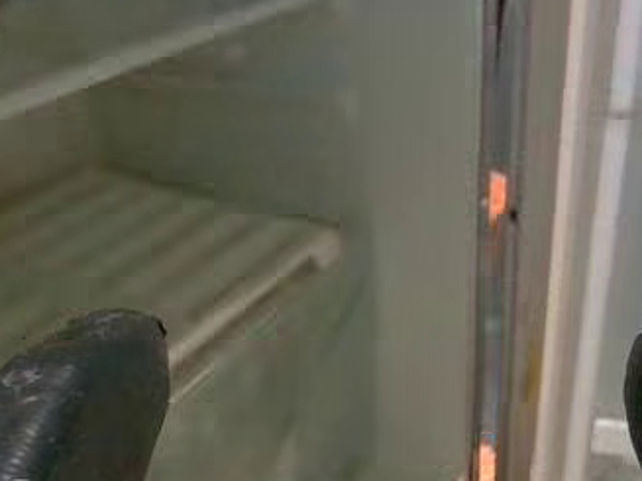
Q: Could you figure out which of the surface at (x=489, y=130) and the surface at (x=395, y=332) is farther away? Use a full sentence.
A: As for the surface at (x=489, y=130) and the surface at (x=395, y=332), the farther away is the surface at (x=395, y=332).
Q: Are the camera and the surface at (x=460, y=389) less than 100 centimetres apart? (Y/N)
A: Y
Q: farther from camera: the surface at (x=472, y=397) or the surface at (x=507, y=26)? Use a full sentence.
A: Checking the surface at (x=472, y=397) against the surface at (x=507, y=26), the farther from the camera turns out to be the surface at (x=472, y=397).
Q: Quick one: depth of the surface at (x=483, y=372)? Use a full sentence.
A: The distance from the camera to the surface at (x=483, y=372) comes out to 61.8 centimetres.
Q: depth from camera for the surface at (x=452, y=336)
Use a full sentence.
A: The estimated depth of the surface at (x=452, y=336) from the camera is 60.9 centimetres.
